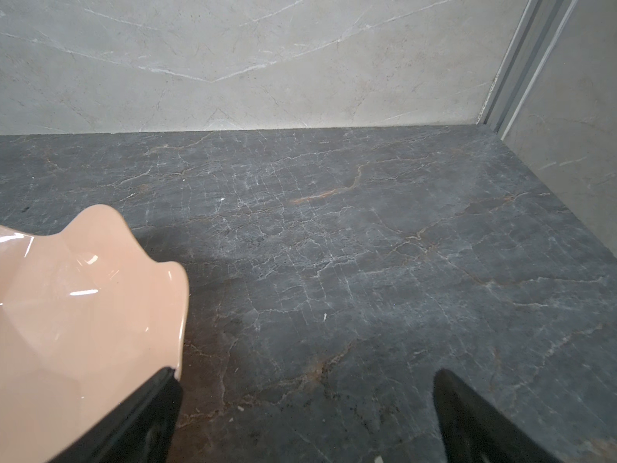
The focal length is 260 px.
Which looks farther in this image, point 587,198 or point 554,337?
point 587,198

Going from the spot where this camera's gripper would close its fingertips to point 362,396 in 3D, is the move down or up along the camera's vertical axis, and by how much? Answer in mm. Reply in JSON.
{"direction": "down", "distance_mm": 47}

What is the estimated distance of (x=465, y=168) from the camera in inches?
12.75

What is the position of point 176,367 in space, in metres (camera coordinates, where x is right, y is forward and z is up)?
(-0.063, 0.124, -0.061)

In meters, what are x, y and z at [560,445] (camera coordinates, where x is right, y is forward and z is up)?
(0.141, 0.146, -0.111)

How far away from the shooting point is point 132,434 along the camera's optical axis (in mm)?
70

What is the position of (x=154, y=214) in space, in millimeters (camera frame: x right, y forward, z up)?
(-166, 280, 17)

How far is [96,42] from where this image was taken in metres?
0.351

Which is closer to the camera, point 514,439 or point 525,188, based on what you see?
point 514,439

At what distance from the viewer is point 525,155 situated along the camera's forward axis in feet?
1.144

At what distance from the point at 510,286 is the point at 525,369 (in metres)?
0.063

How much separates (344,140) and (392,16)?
0.493 feet

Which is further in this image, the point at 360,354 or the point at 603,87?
the point at 603,87

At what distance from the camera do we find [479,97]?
381 mm

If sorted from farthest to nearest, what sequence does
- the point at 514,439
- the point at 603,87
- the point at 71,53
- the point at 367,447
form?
the point at 71,53 → the point at 603,87 → the point at 367,447 → the point at 514,439

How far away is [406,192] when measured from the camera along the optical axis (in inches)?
11.62

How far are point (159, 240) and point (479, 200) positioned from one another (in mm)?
335

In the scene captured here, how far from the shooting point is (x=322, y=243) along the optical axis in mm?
248

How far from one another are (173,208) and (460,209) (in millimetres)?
309

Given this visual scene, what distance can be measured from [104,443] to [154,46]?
1.431ft

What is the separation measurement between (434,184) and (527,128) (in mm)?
170

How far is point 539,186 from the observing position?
11.74 inches

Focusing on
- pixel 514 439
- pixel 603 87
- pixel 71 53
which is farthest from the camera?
pixel 71 53

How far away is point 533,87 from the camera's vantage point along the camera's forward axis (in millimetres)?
332

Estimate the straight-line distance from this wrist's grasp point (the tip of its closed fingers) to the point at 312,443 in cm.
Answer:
8.4

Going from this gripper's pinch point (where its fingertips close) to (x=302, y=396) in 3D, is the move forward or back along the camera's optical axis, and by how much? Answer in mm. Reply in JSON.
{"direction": "forward", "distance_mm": 70}

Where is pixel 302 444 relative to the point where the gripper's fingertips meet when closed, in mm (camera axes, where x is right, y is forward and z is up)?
(-2, 54, -64)
